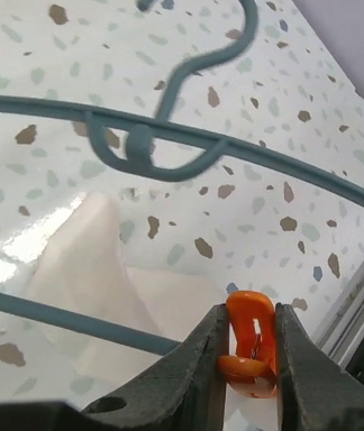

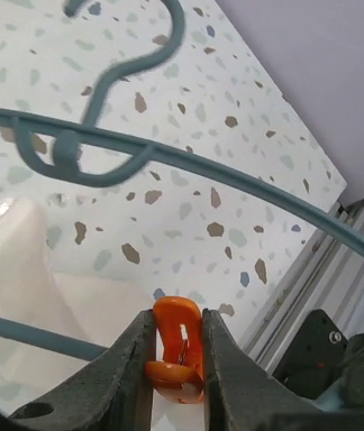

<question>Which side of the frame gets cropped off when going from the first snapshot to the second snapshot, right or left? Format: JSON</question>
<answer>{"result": "left"}</answer>
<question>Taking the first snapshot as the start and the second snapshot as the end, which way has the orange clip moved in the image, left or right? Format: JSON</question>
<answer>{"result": "left"}</answer>
